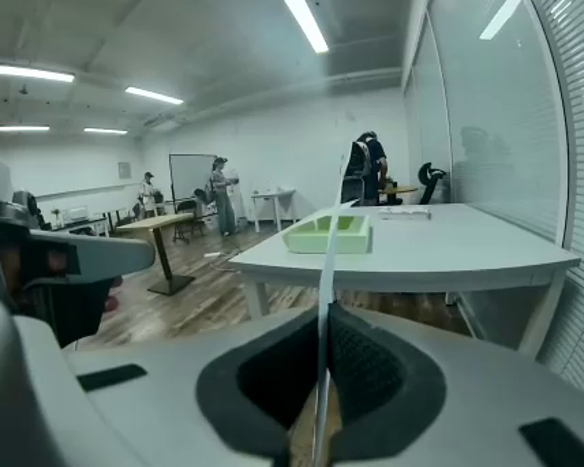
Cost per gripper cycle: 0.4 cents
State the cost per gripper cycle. 0.4 cents
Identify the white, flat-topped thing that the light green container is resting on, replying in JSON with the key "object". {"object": "table"}
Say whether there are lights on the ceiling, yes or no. Yes.
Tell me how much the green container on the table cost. Can't tell from the photo.
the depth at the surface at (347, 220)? It's roughly 0.85 m from the lens.
